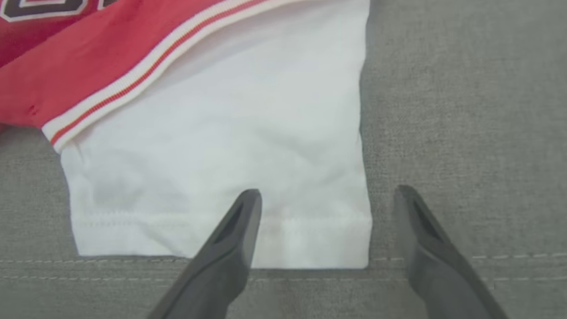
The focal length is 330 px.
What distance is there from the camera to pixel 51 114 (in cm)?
15.6

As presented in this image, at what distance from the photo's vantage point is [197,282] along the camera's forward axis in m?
0.073

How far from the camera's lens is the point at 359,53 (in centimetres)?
13.2

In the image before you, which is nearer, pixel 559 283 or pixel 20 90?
pixel 559 283

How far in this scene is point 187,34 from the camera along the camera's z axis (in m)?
0.141

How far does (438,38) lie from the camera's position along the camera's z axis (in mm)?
126

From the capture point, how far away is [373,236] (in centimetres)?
11.0

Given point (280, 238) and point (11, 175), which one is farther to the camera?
point (11, 175)

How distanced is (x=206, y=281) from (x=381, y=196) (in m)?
0.066

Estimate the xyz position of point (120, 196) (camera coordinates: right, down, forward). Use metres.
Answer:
(-0.064, 0.015, 0.139)

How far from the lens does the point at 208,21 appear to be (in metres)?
0.139

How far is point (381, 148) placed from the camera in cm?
11.8

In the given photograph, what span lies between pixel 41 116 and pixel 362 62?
0.470 feet

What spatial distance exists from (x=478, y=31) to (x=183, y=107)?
0.396 feet

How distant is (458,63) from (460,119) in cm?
2.4

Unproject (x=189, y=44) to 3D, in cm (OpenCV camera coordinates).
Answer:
(-3.7, -4.6, 13.9)

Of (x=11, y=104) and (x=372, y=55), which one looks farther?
(x=11, y=104)
